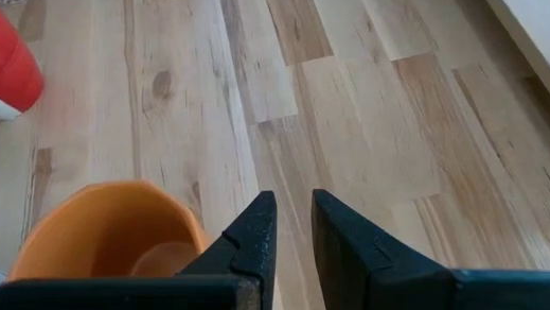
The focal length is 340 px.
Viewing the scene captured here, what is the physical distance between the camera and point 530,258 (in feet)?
0.748

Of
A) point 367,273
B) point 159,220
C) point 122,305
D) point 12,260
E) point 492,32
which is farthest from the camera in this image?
point 492,32

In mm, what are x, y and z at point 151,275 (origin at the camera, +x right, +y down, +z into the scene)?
(-85, 82, 233)

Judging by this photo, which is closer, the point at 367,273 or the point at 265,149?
the point at 367,273

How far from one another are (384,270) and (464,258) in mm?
204

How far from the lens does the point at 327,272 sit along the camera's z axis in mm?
86

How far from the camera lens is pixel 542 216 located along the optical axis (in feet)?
0.781

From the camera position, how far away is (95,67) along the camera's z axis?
313 mm

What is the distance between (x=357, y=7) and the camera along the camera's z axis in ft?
1.053

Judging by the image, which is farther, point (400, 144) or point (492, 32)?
point (492, 32)

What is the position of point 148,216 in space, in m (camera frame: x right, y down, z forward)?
(-0.071, 0.034, 0.192)

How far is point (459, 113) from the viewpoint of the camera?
0.891 feet

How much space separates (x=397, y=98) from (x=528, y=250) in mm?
136

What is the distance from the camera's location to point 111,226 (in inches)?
7.51

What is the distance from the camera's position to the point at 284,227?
245 mm

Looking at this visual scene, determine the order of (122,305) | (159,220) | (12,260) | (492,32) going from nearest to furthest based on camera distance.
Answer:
(122,305) → (159,220) → (12,260) → (492,32)

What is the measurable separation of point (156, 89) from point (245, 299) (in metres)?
0.287

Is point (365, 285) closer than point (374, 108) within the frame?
Yes

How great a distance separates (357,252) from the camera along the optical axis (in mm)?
68

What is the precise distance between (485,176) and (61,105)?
0.349m

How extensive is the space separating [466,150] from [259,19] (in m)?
0.210

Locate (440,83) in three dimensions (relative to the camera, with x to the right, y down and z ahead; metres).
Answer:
(0.135, -0.058, 0.284)

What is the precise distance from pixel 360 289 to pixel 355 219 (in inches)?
0.83
